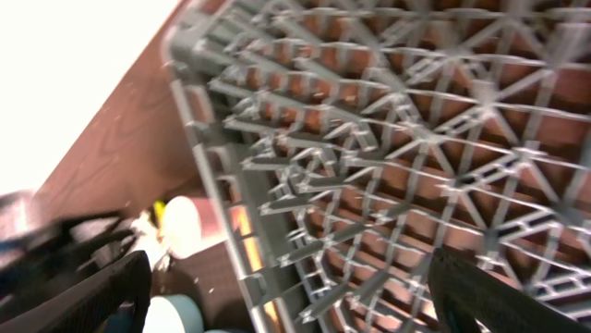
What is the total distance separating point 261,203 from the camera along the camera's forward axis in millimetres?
376

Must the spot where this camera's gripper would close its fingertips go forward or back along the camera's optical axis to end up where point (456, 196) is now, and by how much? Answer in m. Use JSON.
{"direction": "forward", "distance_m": 0.179}

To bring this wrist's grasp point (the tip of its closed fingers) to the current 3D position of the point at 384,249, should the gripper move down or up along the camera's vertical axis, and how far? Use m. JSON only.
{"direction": "down", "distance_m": 0.055}

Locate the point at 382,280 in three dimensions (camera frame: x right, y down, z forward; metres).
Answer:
(0.088, 0.113, 0.291)

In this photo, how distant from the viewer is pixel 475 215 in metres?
0.26

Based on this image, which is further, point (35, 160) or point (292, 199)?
point (35, 160)

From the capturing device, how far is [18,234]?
0.31 meters

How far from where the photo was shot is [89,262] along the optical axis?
31.4 cm

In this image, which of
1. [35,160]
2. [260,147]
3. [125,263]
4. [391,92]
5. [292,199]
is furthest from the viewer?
[35,160]

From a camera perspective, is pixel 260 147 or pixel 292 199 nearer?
pixel 292 199

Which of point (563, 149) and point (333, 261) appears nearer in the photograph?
point (563, 149)

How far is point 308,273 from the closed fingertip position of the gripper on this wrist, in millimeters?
283

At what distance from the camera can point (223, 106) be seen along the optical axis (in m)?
0.42

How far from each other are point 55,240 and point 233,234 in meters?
0.20

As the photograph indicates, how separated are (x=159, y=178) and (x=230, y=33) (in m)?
0.31

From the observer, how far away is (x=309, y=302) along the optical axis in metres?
0.37

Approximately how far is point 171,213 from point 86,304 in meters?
0.36

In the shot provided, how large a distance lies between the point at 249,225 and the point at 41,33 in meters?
0.49

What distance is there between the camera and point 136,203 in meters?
0.61

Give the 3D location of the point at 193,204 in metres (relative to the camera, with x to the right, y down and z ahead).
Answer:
(-0.126, 0.051, 0.381)

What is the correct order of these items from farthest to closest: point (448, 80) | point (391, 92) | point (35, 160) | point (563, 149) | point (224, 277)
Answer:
point (35, 160)
point (224, 277)
point (391, 92)
point (448, 80)
point (563, 149)

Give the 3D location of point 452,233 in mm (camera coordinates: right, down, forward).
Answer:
(149, 64, 276)

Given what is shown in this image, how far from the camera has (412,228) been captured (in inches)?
11.81

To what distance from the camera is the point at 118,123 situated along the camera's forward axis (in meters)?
0.66

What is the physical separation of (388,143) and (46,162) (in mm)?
949

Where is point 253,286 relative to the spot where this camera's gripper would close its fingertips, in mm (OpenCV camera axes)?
(-40, 91, 216)

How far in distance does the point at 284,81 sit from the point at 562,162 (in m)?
0.29
